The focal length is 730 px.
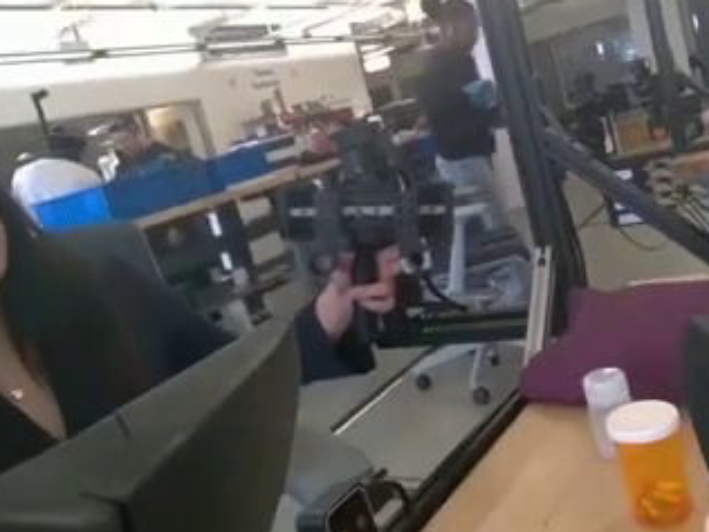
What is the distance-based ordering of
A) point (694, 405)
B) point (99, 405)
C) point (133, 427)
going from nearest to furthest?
point (133, 427), point (694, 405), point (99, 405)

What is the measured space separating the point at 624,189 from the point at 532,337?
0.589 feet

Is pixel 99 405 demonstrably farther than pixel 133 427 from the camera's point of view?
Yes

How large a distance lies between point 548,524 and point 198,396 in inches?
18.00

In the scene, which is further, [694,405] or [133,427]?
[694,405]

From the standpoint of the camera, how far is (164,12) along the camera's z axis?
4221 millimetres

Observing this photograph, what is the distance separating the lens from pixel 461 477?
58.6 cm

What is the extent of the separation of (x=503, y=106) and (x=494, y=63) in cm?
4.8

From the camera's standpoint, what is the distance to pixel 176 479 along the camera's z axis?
67 mm

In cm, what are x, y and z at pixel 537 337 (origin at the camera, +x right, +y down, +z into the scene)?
(19.0, 7.4, 74.3)

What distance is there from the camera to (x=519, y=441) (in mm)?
612

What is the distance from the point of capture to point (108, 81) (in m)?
4.12

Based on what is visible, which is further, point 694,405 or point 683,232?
point 683,232

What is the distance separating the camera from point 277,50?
14.618 feet

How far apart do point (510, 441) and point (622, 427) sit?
181mm

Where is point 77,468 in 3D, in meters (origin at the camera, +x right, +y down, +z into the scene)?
(-0.024, 0.017, 0.067)

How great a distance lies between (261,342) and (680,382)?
566 millimetres

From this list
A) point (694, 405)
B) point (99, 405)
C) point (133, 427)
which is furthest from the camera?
point (99, 405)

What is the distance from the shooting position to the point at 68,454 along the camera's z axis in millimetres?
70

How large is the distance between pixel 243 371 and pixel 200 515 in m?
0.02

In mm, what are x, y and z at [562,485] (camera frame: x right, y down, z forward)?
(152, 160, 524)

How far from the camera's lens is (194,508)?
71 millimetres

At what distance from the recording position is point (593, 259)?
79.9 centimetres
